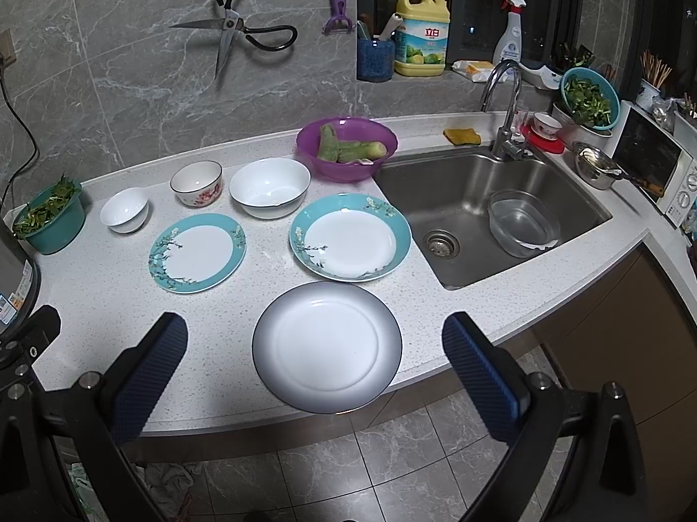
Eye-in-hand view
Query: Depth to the teal-rimmed plate at pixel (350, 237), please. Measure in mm.
Result: ~528 mm
Query: How far off is the small white bowl at pixel (125, 209) from the white plate at pixel (327, 346), in mm?
Result: ~508 mm
Query: What's the minimum gripper opening that fits around the large white bowl at pixel (269, 187), in mm?
Result: ~157 mm
